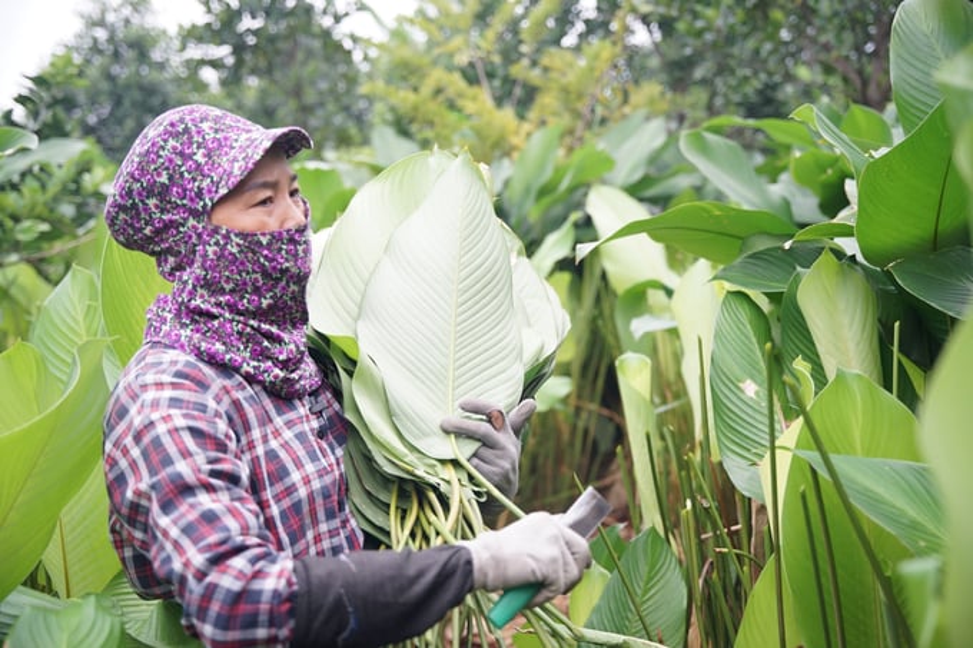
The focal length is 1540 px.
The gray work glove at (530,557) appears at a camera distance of 1.71 meters.
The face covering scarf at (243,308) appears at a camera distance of 1.86 meters.
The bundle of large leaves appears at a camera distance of 2.03 meters.
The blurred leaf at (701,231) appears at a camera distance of 2.53 meters.
